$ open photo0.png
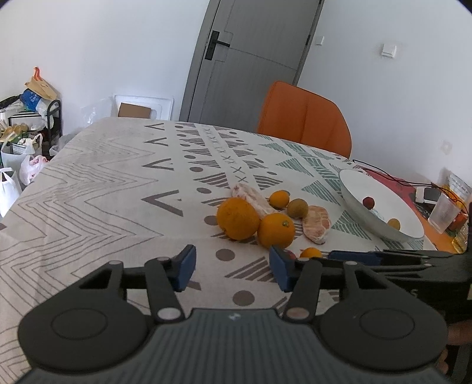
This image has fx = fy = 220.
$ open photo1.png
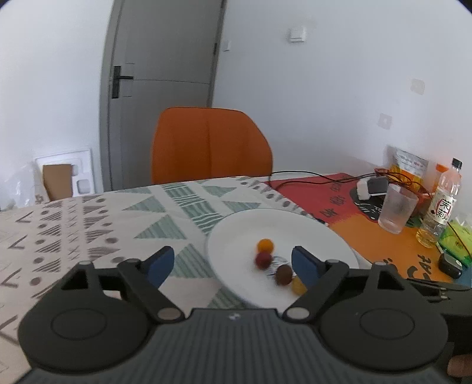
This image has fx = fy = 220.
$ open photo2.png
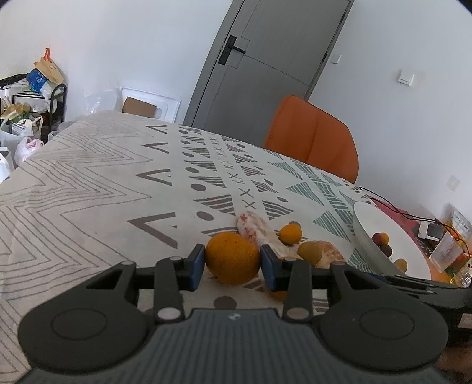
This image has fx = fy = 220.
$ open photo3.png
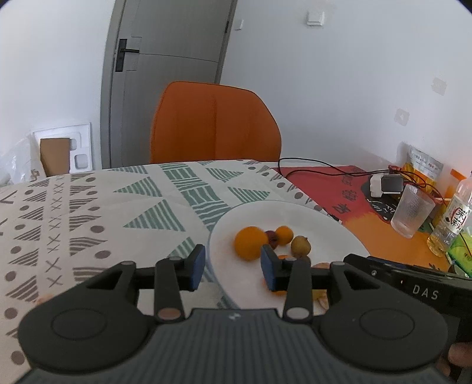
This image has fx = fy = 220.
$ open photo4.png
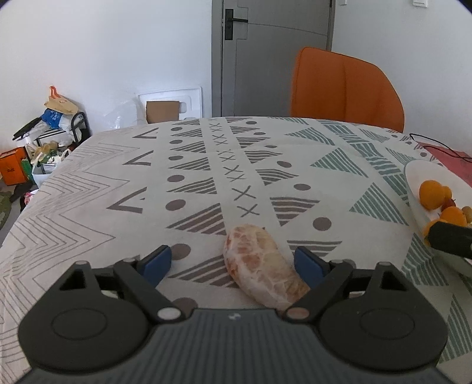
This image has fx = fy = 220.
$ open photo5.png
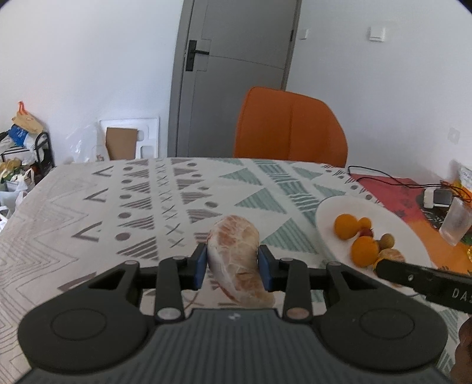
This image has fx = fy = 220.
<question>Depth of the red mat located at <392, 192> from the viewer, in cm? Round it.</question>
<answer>51</answer>
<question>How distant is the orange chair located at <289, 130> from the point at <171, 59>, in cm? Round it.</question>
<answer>106</answer>
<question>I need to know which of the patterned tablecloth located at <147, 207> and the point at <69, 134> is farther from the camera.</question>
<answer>point at <69, 134></answer>
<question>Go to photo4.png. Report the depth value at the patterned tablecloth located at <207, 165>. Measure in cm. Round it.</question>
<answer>25</answer>
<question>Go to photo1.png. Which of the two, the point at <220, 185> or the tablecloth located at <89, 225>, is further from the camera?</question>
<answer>point at <220, 185></answer>
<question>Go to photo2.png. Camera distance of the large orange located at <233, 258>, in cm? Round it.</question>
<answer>13</answer>
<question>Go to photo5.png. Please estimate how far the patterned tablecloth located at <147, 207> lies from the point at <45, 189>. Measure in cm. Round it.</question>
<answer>21</answer>
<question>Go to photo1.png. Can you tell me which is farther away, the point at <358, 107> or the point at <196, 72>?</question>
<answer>point at <196, 72></answer>
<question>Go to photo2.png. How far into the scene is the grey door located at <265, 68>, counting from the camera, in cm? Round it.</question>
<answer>143</answer>
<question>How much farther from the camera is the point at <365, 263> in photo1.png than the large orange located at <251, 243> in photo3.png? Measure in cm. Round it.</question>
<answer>6</answer>
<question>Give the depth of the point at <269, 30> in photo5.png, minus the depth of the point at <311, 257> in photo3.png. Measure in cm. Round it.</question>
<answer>102</answer>
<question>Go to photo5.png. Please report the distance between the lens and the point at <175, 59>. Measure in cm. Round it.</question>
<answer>124</answer>
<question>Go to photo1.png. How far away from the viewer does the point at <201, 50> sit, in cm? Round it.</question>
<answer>141</answer>
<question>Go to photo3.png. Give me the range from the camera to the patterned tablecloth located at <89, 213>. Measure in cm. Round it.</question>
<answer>25</answer>
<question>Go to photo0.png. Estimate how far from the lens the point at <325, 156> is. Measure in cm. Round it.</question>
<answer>57</answer>
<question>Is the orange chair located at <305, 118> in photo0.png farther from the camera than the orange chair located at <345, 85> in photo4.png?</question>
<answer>Yes.</answer>
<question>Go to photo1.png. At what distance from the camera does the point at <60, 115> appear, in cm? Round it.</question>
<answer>106</answer>
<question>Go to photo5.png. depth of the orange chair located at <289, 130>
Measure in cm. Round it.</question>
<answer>77</answer>
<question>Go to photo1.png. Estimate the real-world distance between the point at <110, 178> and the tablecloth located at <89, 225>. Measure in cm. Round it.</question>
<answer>136</answer>
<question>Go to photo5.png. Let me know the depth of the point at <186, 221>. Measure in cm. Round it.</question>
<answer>27</answer>
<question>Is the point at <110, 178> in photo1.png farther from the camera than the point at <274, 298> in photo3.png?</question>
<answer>Yes.</answer>
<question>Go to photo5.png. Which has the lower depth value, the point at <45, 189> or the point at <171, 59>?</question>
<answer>point at <45, 189></answer>
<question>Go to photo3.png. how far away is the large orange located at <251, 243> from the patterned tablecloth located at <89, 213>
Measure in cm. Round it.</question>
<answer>22</answer>
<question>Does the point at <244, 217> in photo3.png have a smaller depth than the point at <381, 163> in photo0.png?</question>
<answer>Yes.</answer>
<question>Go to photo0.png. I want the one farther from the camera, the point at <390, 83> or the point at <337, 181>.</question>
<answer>point at <390, 83></answer>
